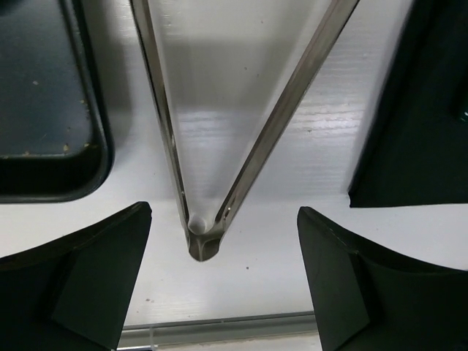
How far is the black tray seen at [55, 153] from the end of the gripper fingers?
104 millimetres
